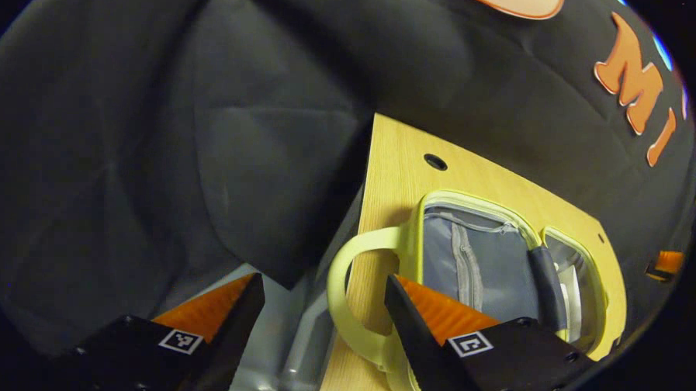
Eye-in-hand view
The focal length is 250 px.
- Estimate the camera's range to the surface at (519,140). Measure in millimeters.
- 516 mm
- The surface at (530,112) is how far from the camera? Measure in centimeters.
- 44.1 cm
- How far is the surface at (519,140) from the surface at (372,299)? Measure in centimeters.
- 57.6 cm
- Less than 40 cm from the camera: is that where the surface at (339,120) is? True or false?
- false
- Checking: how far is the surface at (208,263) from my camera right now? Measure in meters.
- 0.793 m
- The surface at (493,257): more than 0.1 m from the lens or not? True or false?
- true
